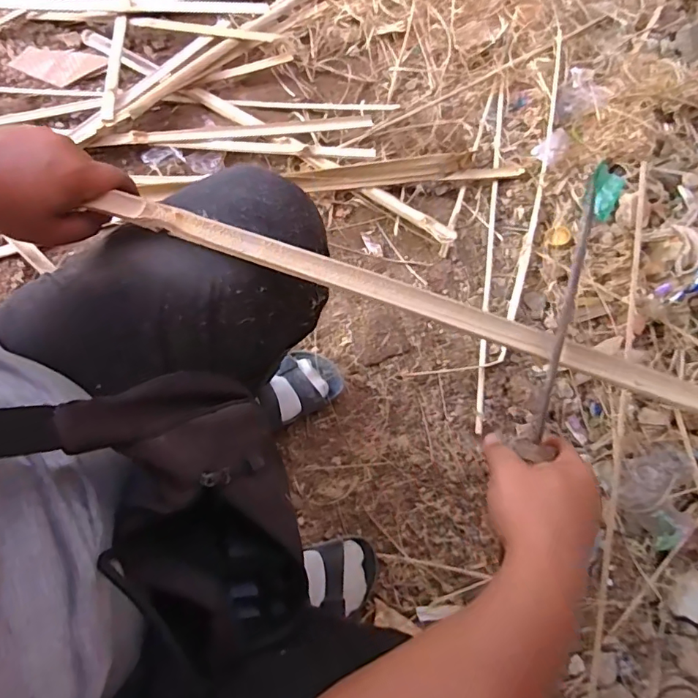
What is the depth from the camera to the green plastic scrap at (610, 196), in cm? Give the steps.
Edges: (614, 171), (595, 221)
Real span across the line of sight ~ 10.1 cm
Span in the image = sqrt((614 - 595)**2 + (221 - 171)**2) = 53 px
Focal length ~ 490 px
Depth = focal length * real span / span in the image = 490 * 10.1 / 53 = 93.4 cm
